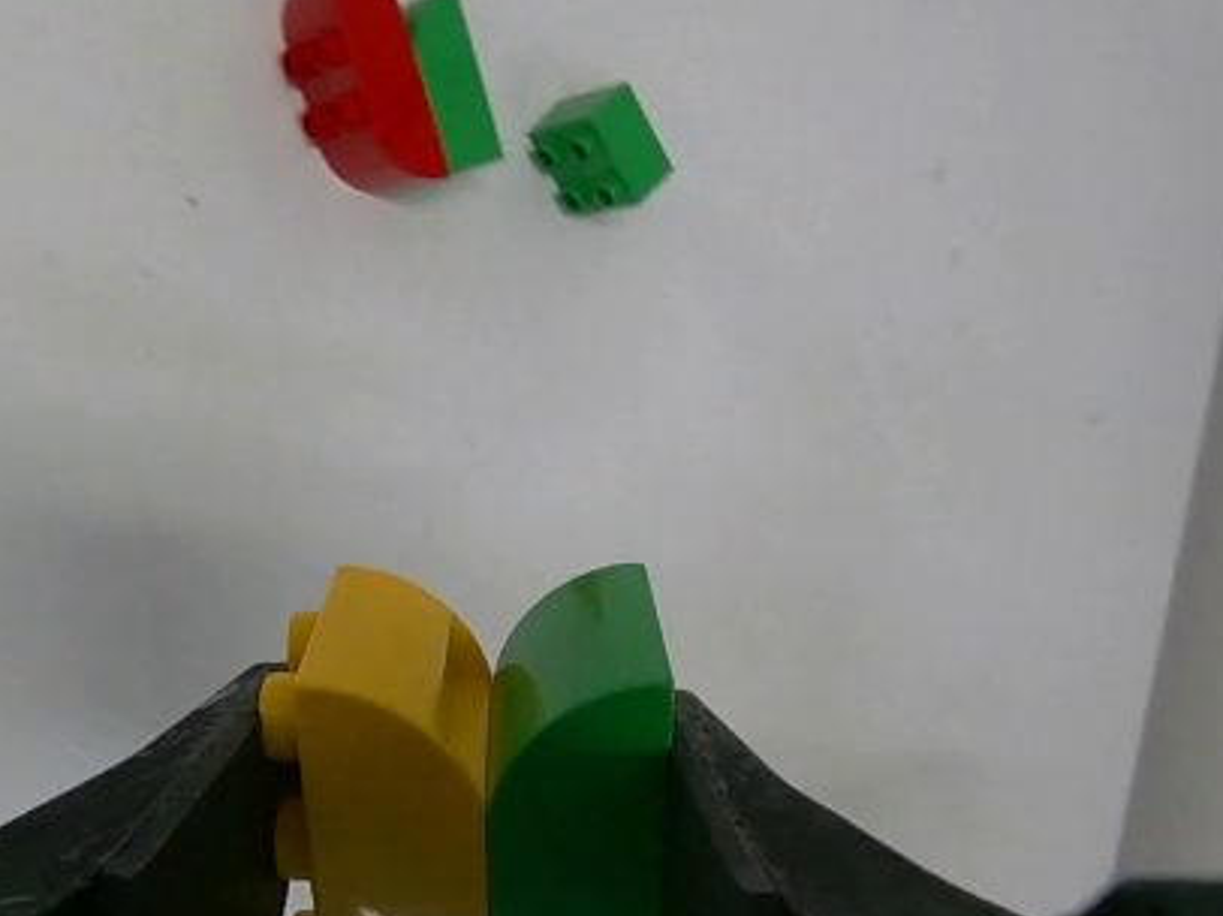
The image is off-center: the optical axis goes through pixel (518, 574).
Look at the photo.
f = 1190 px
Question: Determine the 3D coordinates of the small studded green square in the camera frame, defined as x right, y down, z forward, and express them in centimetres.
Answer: (2.5, -12.7, 35.5)

